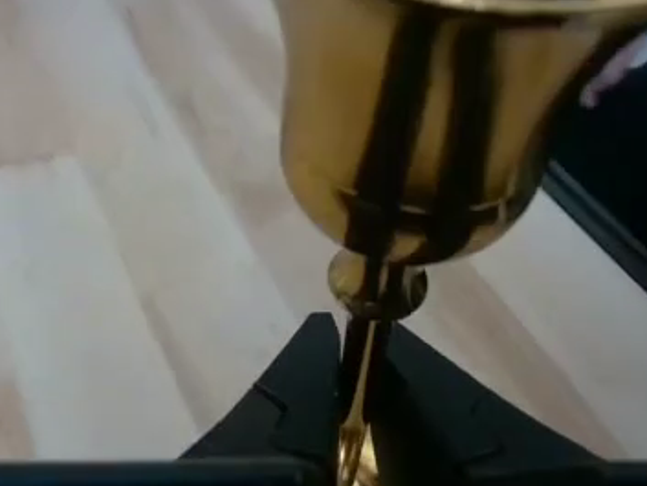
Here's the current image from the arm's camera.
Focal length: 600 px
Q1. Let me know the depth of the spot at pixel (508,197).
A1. about 7.1cm

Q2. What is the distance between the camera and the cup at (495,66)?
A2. about 5.6cm

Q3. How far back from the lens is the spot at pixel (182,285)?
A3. about 20.8cm

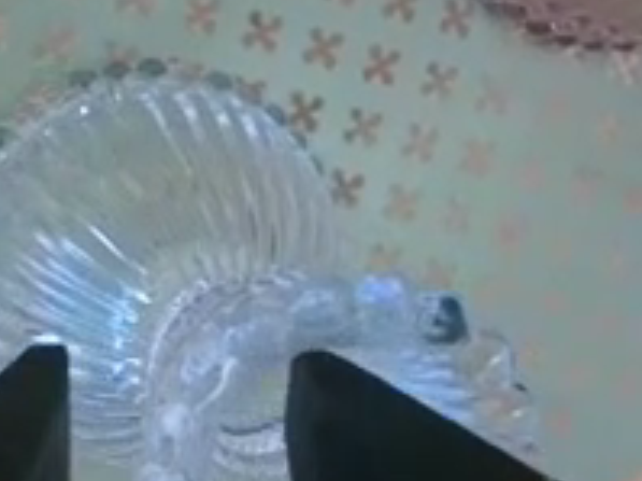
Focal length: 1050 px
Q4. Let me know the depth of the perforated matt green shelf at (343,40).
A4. about 18.2cm

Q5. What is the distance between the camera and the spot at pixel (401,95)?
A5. about 18.8cm

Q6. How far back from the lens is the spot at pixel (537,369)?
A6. about 20.9cm

